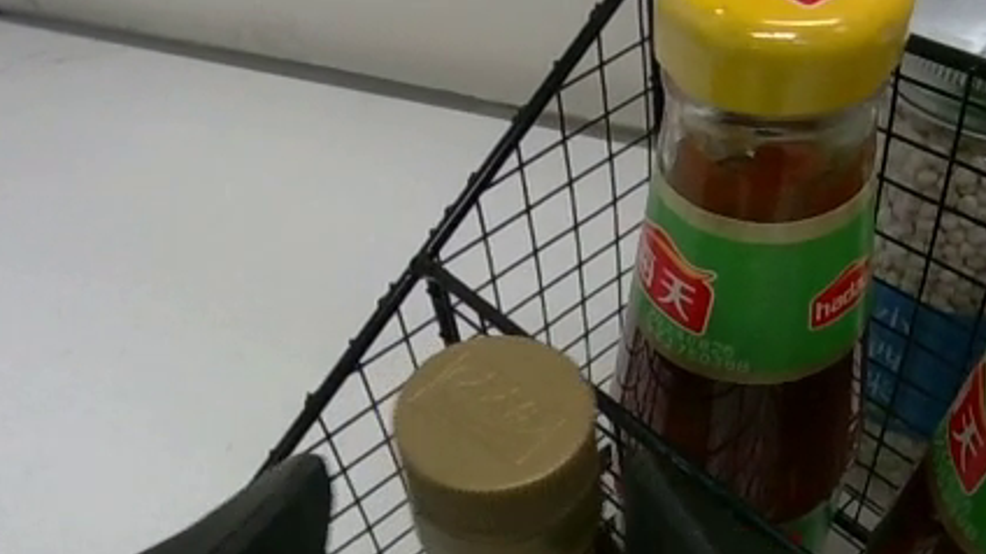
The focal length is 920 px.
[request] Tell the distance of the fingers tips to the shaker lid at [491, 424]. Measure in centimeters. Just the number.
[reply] 3.1
